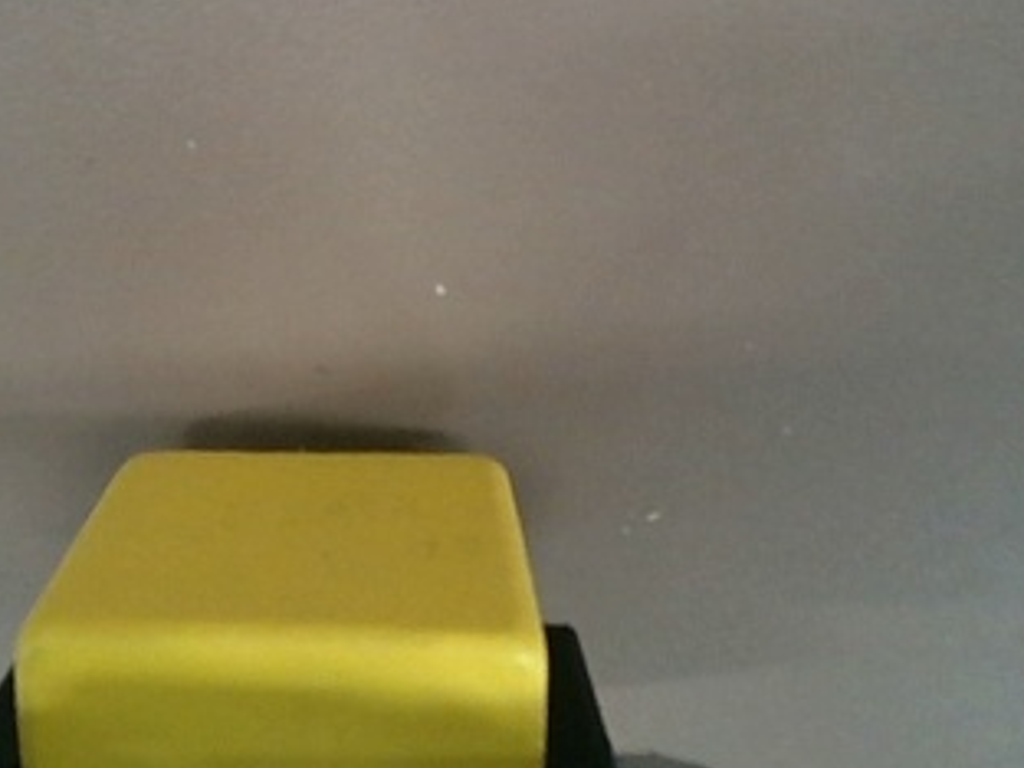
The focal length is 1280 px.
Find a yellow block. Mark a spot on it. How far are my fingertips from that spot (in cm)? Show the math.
Where the fingertips would meet: pixel (315, 694), depth ≈ 16.4 cm
Yellow block: pixel (283, 651), depth ≈ 12.1 cm
Ahead = object depth − fingertip depth = 12.1 − 16.4 = -4.3 cm
Right of the fingertips ≈ 0.0 cm
Down from the fingertips ≈ -2.0 cm
Total distance = √(ahead² + right² + down²) = √((-4.3)² + 0.0² + (-2.0)²) = 4.7 cm
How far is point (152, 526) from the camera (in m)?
0.14
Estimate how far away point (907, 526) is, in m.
0.18
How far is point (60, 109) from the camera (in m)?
0.15
